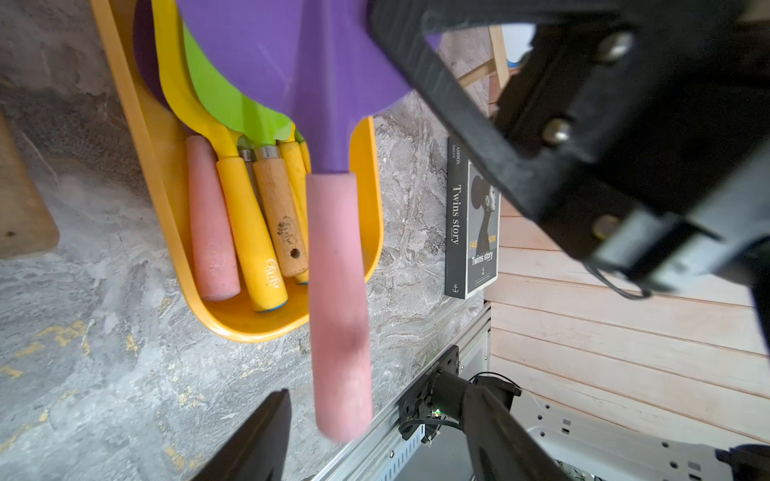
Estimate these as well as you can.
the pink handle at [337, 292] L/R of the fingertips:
left
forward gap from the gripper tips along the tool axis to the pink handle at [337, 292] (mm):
8
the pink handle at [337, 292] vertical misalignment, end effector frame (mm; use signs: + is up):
37
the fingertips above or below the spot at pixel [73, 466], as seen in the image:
above
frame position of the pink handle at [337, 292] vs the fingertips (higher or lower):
higher
